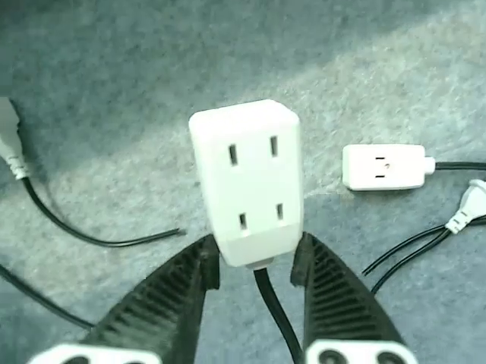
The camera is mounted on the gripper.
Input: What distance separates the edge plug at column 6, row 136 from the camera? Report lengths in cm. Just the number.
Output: 22.9
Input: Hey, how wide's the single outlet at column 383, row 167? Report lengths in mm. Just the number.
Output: 30
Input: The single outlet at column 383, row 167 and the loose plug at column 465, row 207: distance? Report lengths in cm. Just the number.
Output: 7.0
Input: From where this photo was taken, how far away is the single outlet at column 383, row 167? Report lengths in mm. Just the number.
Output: 225
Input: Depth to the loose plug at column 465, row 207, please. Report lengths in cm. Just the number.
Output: 24.1
